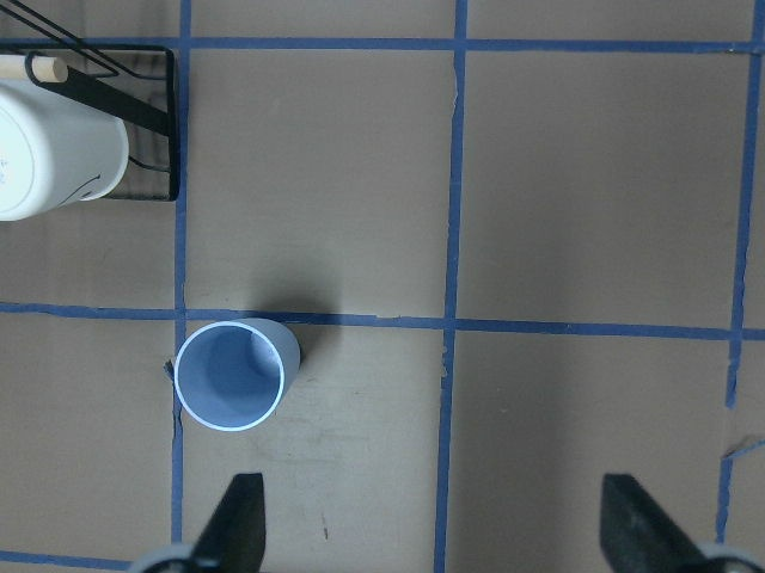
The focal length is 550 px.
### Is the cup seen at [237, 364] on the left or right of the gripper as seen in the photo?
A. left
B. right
A

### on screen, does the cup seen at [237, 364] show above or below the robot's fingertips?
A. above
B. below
A

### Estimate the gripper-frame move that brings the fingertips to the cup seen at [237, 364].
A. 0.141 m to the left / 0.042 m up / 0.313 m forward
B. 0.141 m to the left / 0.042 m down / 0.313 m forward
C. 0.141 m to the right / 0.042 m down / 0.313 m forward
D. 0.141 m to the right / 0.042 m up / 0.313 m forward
B

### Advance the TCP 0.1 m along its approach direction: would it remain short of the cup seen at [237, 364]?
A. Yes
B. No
A

